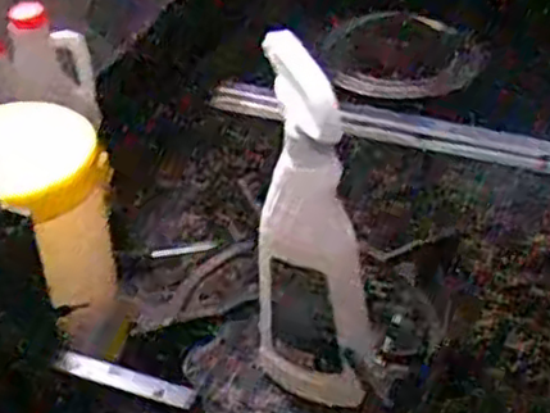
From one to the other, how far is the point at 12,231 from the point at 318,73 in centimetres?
21.8

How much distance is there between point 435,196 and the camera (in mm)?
556

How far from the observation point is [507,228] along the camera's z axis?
0.56 m

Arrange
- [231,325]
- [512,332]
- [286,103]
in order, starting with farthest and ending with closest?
[231,325] → [512,332] → [286,103]

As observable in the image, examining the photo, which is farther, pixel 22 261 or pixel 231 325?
pixel 231 325

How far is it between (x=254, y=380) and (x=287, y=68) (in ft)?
0.89

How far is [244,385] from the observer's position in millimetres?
682

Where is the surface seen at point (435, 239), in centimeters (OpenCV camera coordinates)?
(10.7, 2.2, 57.1)

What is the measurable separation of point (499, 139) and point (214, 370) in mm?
301

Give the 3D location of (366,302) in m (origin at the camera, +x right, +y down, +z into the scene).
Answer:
(0.063, 0.066, 0.594)

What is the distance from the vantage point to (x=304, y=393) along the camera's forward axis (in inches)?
25.74

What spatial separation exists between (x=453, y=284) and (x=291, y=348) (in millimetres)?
144

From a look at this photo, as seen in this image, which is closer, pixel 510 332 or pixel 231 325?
pixel 510 332

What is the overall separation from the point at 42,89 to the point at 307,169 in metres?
0.29

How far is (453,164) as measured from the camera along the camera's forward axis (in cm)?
54.2

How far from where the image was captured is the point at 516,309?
57.9 centimetres

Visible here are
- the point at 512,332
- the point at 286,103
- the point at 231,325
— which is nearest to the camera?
the point at 286,103

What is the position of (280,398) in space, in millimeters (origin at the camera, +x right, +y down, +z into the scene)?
(4, 148, 667)

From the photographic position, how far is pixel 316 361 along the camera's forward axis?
64.5cm

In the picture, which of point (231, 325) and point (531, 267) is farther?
point (231, 325)

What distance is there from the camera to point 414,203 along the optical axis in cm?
56.0

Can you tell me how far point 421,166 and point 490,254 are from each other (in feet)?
0.26

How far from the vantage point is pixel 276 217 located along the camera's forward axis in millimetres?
571
